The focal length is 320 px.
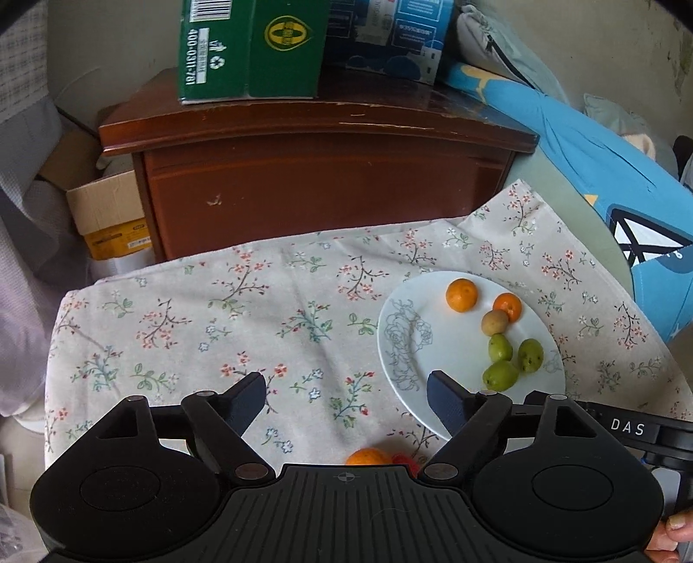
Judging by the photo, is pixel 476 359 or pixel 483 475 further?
pixel 476 359

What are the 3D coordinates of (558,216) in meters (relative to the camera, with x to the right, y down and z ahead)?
(0.270, -0.106, 0.341)

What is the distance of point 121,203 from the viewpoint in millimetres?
341

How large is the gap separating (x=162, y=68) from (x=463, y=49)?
0.554 meters

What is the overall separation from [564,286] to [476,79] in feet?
1.174

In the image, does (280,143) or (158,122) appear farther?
(280,143)

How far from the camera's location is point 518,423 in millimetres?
83

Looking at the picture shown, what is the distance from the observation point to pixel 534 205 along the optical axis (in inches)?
13.99

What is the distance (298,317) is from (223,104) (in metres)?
0.197

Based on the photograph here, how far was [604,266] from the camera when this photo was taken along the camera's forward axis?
0.293 m

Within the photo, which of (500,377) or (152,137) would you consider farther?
(500,377)

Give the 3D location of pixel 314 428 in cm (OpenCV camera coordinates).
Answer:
(-2.5, 9.7, 22.7)

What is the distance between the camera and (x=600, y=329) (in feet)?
0.999

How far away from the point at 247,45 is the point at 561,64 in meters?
1.004

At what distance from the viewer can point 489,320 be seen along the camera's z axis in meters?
0.297

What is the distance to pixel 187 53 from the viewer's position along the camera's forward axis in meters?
0.168

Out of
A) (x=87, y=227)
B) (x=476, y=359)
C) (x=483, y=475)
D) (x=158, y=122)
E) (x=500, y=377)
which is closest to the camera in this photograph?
(x=483, y=475)

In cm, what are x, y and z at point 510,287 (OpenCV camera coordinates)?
(20.1, -1.5, 36.3)

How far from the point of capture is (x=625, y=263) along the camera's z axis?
0.265 metres

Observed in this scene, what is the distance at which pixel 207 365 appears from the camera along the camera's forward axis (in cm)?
24.8

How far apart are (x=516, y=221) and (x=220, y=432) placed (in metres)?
0.431

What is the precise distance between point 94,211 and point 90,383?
255 mm

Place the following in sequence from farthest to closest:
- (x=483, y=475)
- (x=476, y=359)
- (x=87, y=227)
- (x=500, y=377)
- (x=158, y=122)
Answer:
(x=87, y=227), (x=476, y=359), (x=500, y=377), (x=158, y=122), (x=483, y=475)
